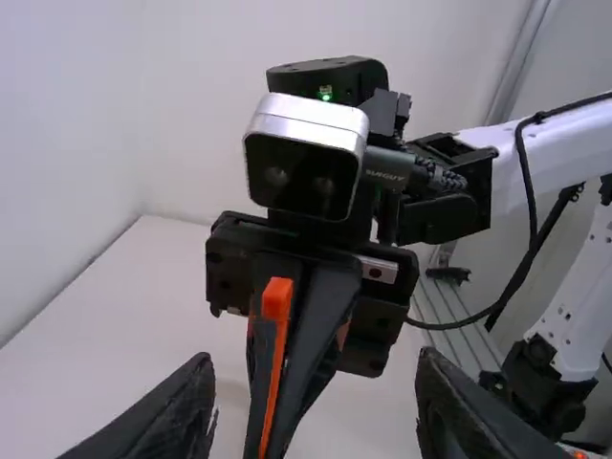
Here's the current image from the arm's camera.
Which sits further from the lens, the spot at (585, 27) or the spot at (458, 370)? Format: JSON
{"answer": "spot at (585, 27)"}
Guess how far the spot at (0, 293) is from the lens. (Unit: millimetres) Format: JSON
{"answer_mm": 522}
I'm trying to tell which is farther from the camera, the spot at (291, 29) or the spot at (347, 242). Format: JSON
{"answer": "spot at (291, 29)"}
